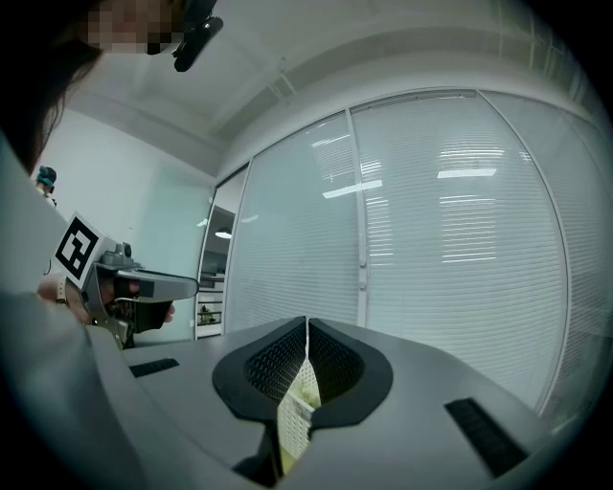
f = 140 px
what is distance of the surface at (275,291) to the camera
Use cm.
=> Around 84.8 centimeters.
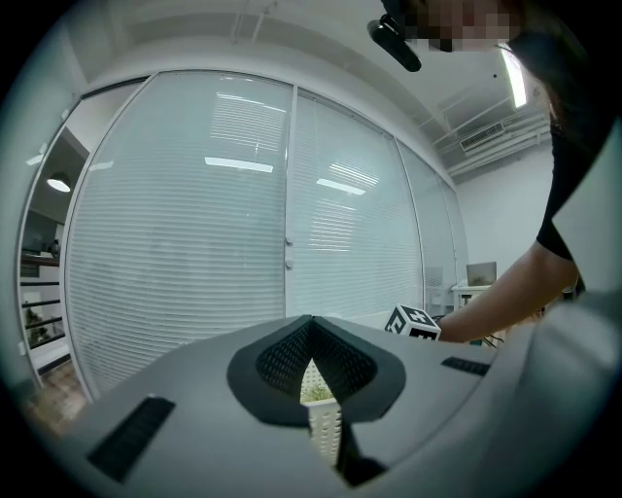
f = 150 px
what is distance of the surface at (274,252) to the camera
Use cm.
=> Around 58.1 centimeters.
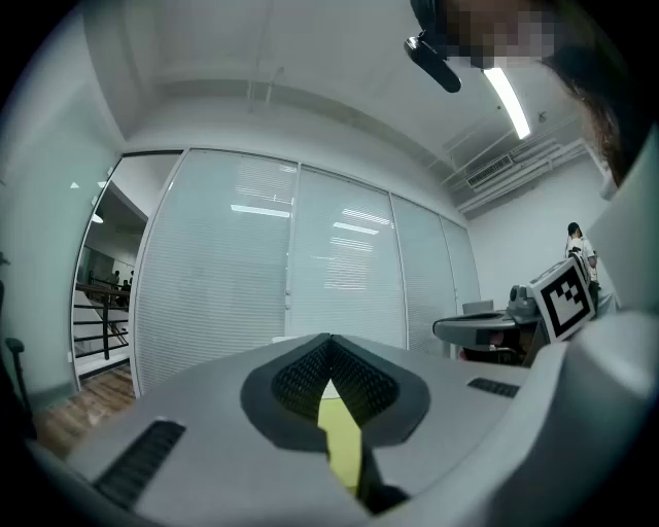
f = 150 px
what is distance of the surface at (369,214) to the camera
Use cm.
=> Around 150.4 centimeters.
